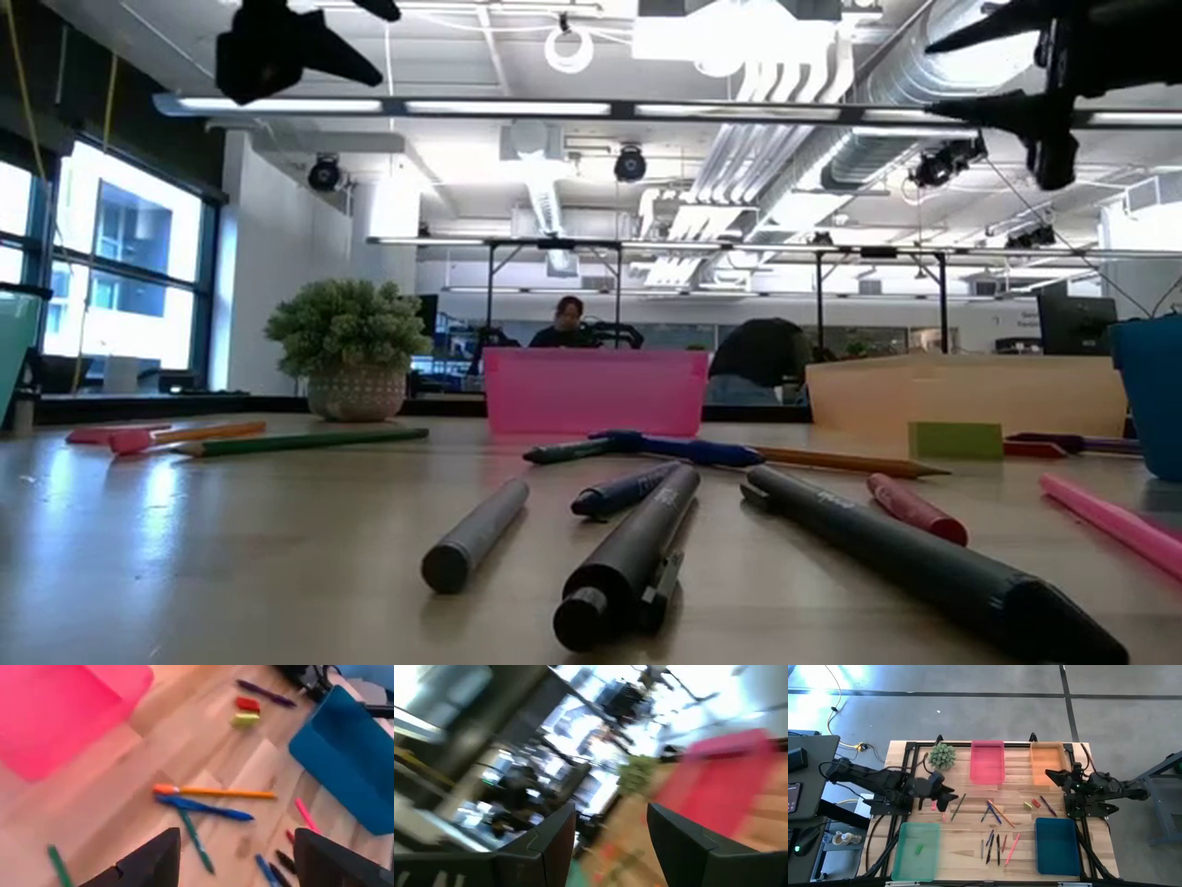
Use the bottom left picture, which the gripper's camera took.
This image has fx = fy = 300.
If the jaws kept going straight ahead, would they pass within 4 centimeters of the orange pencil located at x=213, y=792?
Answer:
No.
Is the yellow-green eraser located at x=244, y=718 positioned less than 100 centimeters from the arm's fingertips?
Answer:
Yes.
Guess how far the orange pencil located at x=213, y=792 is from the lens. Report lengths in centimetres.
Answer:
41.1 centimeters.
